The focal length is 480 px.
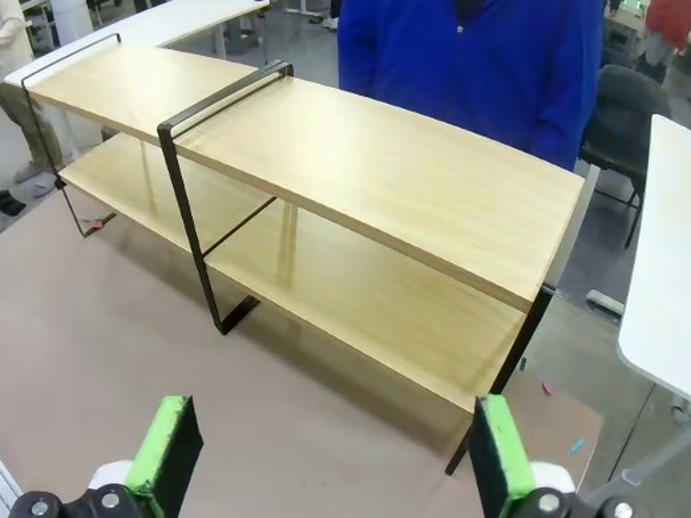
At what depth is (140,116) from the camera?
0.54 m

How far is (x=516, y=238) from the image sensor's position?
1.281ft

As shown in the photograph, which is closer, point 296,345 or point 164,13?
point 296,345

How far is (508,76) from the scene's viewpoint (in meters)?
0.68

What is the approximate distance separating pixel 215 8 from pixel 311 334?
6.505 feet

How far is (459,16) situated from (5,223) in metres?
2.38

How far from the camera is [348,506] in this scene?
542mm

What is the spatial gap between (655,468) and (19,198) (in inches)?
115.69

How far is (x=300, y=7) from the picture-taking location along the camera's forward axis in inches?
158.43

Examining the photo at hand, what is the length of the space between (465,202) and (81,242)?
0.79 m

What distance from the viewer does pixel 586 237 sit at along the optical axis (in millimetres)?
2088

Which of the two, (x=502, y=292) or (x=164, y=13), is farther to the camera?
(x=164, y=13)

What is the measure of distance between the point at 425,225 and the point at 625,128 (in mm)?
1850

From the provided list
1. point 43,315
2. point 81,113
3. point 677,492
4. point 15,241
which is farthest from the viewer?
point 677,492

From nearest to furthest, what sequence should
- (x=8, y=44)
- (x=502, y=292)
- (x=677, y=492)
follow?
(x=502, y=292)
(x=677, y=492)
(x=8, y=44)

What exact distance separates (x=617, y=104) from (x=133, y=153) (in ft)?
6.20

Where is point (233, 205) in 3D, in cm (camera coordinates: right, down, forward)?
(-16.7, -8.2, 70.3)

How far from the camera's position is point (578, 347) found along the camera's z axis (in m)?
1.65

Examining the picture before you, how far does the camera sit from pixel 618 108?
5.797 ft

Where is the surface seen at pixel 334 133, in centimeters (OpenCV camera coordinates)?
(-1.1, -13.3, 49.7)

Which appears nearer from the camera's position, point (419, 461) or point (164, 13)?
point (419, 461)

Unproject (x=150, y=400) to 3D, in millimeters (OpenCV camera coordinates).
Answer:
(-283, 205, 638)

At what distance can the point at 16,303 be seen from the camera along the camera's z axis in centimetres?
75.8
